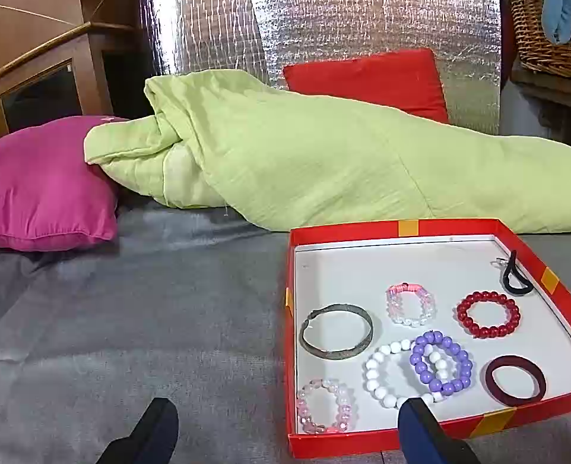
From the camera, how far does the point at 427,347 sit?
0.26 metres

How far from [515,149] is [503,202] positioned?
0.12 meters

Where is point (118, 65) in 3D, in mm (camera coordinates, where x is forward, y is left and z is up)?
(873, 454, 488)

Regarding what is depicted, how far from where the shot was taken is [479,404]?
0.21 meters

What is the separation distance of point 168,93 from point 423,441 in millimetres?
534

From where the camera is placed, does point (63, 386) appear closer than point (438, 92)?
Yes

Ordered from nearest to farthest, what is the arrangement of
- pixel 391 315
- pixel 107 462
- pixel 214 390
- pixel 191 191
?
pixel 107 462 < pixel 214 390 < pixel 391 315 < pixel 191 191

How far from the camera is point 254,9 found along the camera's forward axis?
2.909 ft

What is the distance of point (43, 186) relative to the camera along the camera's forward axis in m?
0.46

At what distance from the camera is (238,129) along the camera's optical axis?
459 millimetres

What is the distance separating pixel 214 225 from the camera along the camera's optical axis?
20.55 inches

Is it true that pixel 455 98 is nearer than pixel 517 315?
No

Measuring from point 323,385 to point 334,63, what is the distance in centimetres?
89.4

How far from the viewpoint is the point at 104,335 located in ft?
1.11

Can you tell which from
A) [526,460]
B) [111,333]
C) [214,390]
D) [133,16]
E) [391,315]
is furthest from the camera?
[133,16]

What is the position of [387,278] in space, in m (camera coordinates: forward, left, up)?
(0.363, -0.105, -0.046)

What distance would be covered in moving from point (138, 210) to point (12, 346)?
27.7cm

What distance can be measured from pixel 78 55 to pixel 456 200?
89.2cm

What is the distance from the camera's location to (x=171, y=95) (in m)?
0.49

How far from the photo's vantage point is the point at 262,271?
41.1 centimetres

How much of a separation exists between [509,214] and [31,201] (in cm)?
67.7

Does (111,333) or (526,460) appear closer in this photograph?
(526,460)

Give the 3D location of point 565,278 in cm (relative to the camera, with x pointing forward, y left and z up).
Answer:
(33.9, -33.2, -3.6)
